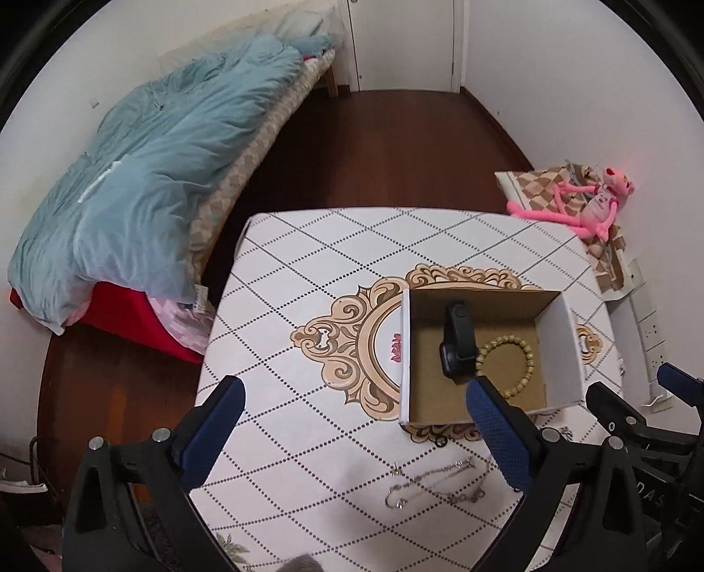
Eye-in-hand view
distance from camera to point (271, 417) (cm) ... 26.8
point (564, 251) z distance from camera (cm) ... 33.2
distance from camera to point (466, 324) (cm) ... 24.1
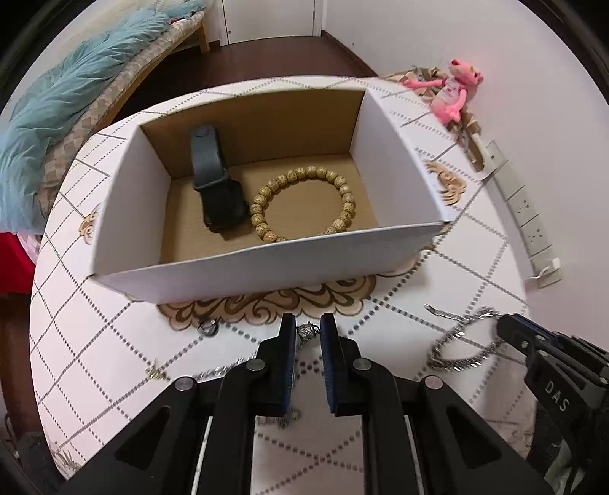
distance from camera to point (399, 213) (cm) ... 13.7
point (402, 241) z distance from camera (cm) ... 10.6
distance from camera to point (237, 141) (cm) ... 16.4
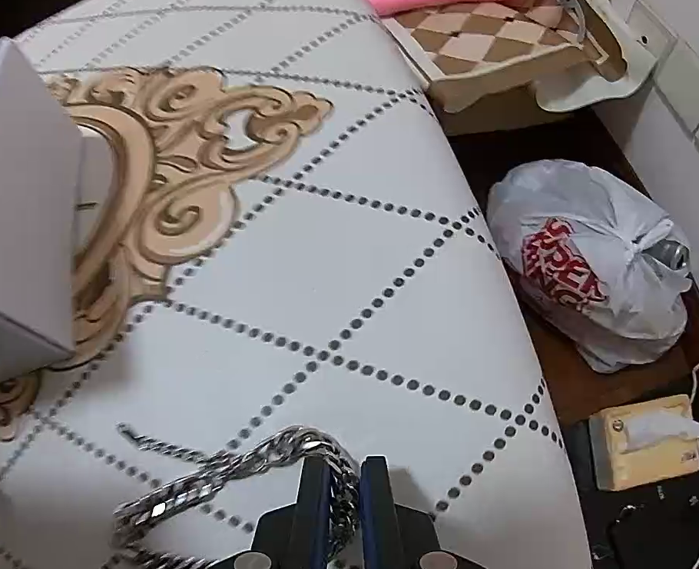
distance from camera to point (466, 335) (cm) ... 14.5
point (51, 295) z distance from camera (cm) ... 14.7
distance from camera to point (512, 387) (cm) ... 13.7
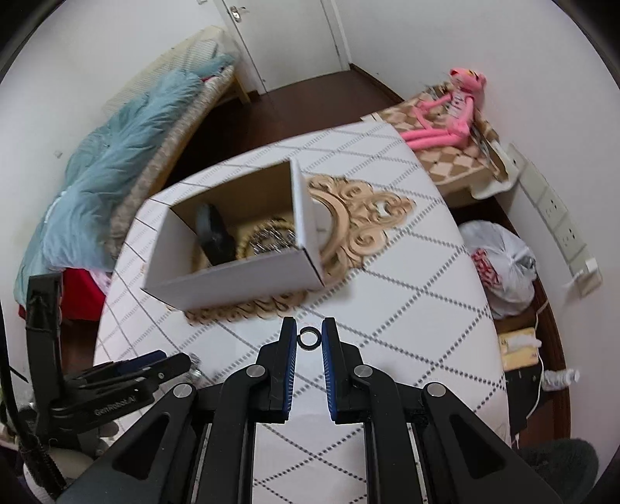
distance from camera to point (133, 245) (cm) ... 38.7
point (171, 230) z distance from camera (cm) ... 26.8
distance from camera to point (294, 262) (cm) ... 18.8
